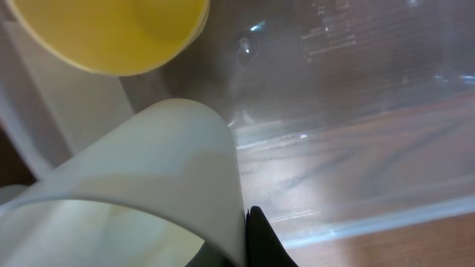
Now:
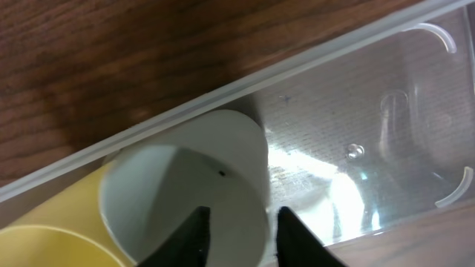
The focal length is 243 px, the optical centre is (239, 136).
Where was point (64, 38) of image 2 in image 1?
out of view
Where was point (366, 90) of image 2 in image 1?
out of view
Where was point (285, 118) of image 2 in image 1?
out of view
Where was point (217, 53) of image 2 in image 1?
out of view
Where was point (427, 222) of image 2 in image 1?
[460, 102]
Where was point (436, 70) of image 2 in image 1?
out of view
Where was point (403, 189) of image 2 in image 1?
[444, 54]
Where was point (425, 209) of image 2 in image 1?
[461, 84]
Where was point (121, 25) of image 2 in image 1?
out of view
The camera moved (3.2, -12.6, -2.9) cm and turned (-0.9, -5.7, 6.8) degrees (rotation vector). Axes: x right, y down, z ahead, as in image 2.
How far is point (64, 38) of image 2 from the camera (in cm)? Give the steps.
Same point in image 1: out of view, so can't triangulate
Depth by eye ≈ 15.9 cm
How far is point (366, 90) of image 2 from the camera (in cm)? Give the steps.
Same point in image 1: out of view, so can't triangulate
Depth by eye ≈ 16.5 cm
